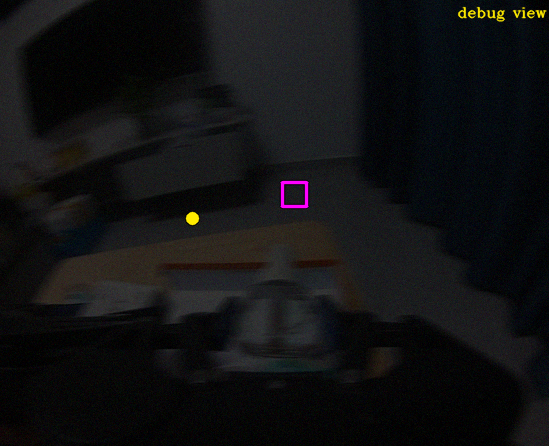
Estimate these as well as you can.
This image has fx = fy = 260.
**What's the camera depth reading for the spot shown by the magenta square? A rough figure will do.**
1.4 m.

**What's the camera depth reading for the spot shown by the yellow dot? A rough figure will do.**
1.3 m.

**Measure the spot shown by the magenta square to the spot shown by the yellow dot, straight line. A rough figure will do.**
0.6 m.

